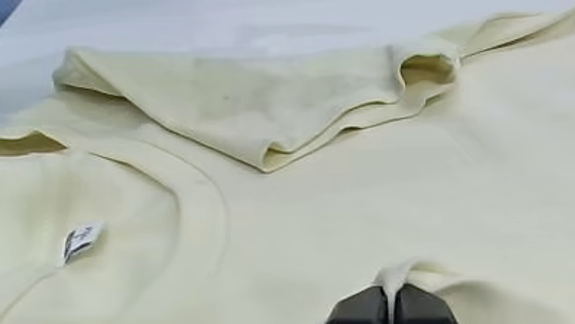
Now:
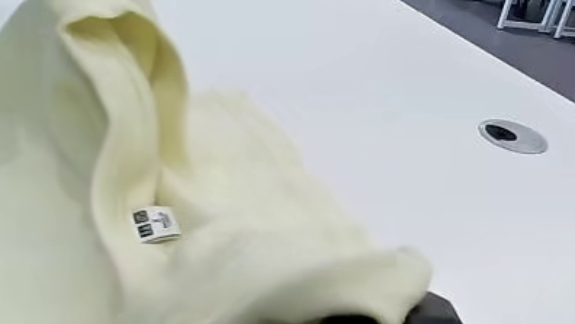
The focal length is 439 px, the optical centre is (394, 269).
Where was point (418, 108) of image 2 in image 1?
out of view
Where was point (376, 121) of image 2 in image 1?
out of view
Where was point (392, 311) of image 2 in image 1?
moved
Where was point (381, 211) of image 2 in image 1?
out of view
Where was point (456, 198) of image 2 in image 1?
out of view
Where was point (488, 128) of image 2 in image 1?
out of view
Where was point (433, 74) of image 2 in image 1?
out of view
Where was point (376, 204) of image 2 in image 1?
out of view
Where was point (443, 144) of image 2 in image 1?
out of view
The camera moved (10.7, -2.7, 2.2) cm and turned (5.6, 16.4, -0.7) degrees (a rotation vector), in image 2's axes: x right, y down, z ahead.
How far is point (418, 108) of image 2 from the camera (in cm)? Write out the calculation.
Same point in image 1: out of view, so can't triangulate
Depth ≈ 37.3 cm
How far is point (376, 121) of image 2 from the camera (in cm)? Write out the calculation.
Same point in image 1: out of view, so can't triangulate
Depth ≈ 33.7 cm
